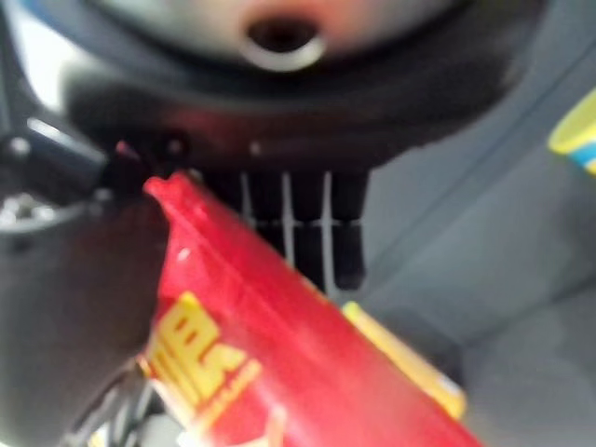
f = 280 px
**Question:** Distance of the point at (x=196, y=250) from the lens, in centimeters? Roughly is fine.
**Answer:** 8 centimeters

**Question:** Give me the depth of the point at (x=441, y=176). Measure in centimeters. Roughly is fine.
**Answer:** 37 centimeters

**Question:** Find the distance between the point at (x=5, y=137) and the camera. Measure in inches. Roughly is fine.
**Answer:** 2 inches

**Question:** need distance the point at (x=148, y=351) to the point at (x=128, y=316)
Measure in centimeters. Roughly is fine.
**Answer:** 2 centimeters

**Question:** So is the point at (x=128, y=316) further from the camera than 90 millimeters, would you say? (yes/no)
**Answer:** no

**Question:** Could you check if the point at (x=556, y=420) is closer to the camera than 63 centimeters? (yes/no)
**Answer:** yes

